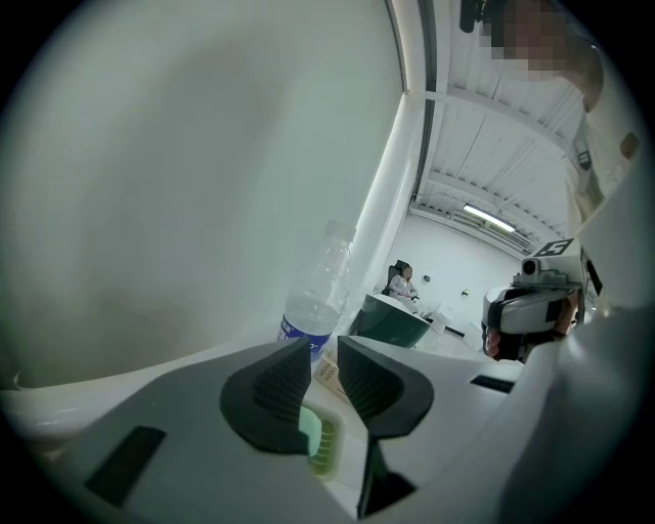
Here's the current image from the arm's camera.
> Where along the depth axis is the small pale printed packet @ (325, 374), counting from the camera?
Looks like 8.1 in.
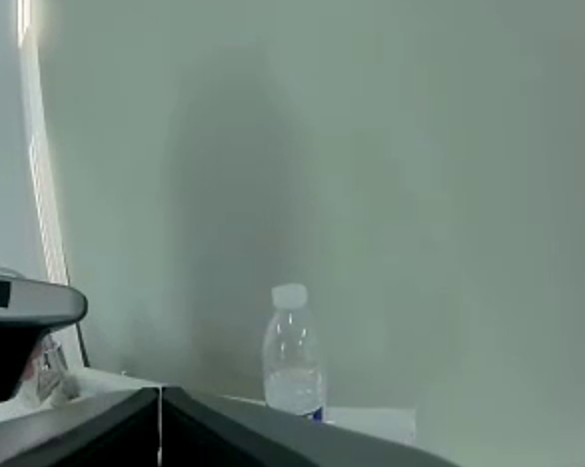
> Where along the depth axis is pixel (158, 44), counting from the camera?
Looks like 20.7 in.
